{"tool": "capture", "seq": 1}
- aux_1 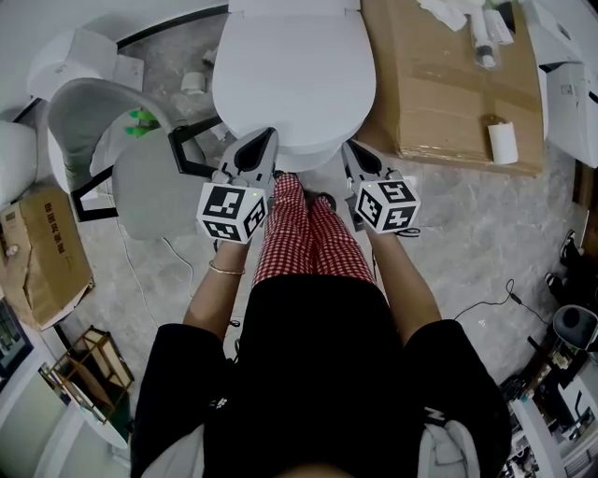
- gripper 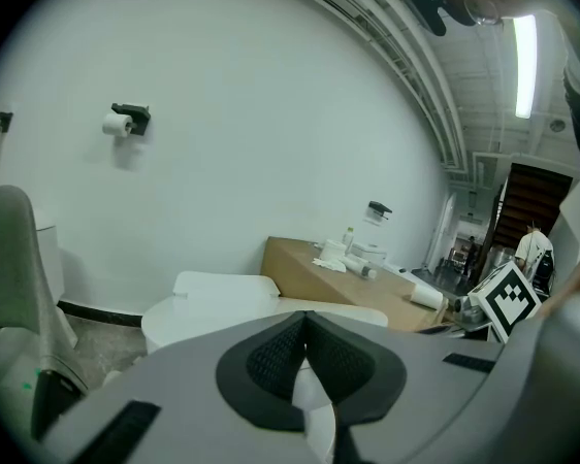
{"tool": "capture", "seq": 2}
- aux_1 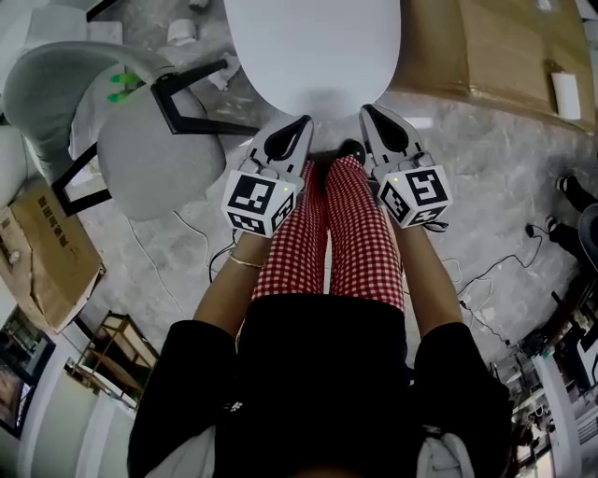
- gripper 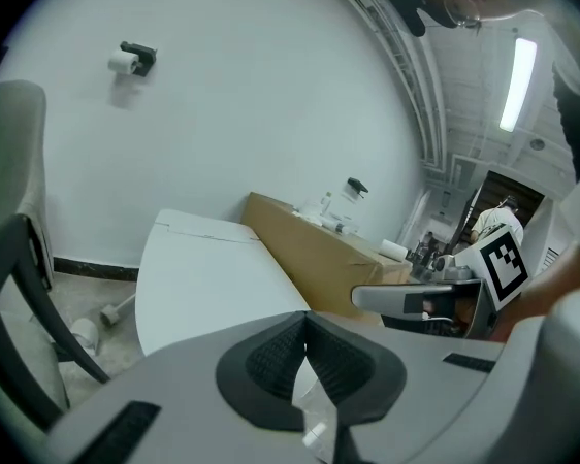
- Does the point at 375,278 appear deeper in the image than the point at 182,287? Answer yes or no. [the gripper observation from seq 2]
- Yes
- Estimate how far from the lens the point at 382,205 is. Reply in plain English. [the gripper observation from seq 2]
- It's about 201.0 cm away.
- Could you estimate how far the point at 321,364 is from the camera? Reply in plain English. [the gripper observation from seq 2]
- Depth: 7.9 cm.
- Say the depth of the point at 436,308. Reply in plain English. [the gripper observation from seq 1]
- Its depth is about 36.9 cm.
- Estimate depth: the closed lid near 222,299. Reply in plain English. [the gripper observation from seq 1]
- Roughly 48.0 cm from the viewpoint.
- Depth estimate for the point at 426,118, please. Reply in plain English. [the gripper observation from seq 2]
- It's about 147.0 cm away.
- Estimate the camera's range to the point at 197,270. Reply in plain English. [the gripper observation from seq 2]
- 33.3 cm.
